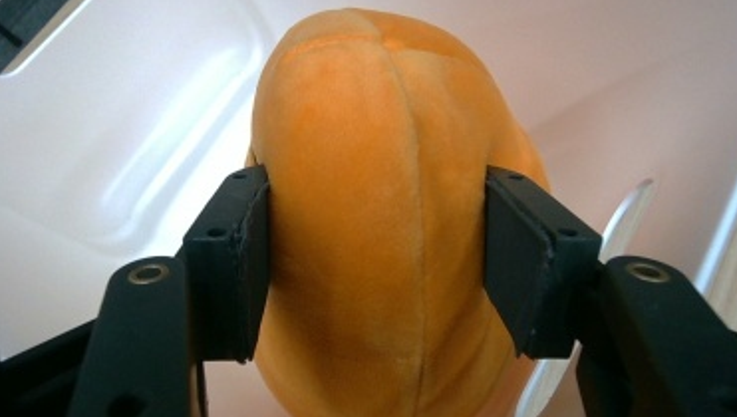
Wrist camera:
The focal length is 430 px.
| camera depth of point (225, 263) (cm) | 7.4 |
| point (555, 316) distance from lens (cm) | 8.1 |
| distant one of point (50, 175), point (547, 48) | point (50, 175) |
